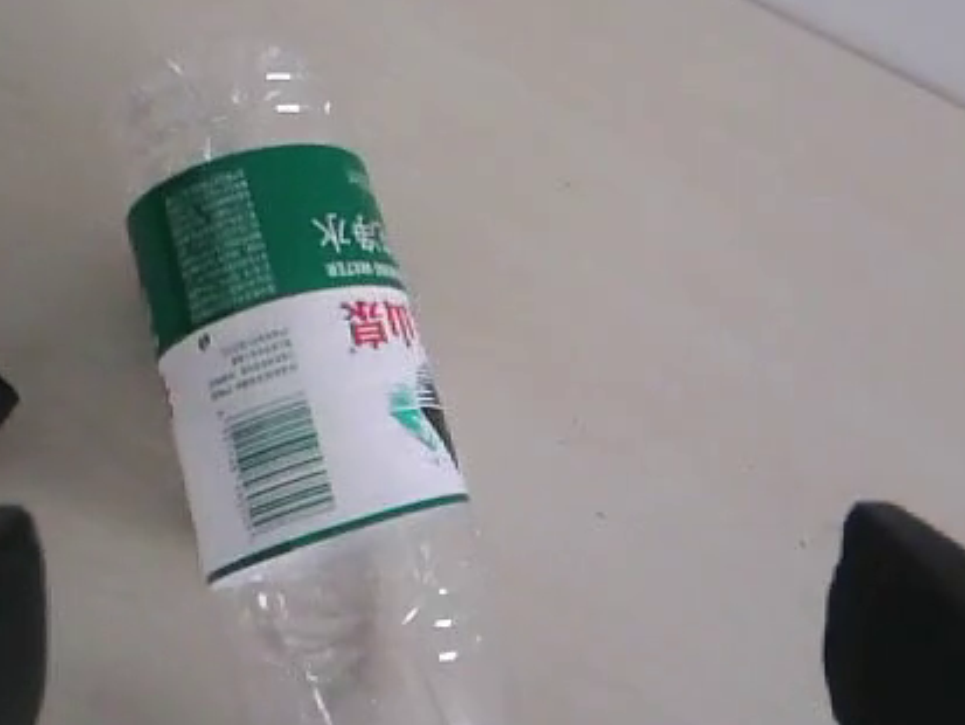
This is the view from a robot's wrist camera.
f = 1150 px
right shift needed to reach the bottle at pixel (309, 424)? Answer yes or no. No
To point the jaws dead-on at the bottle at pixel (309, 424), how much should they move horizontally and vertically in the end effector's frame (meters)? 0.029 left, 0.042 down
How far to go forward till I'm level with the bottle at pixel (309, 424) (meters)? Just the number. 0.116
